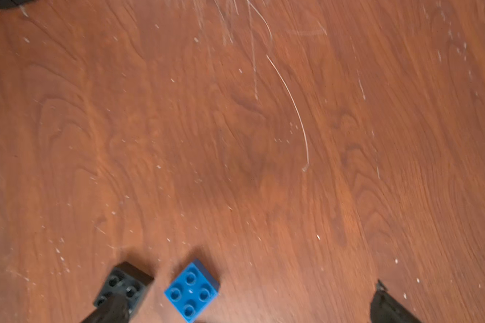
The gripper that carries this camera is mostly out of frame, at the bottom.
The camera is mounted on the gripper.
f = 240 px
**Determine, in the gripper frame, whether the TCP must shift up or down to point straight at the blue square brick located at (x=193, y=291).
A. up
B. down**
B

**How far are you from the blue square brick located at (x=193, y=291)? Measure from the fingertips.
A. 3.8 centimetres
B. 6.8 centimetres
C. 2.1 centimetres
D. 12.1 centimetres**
D

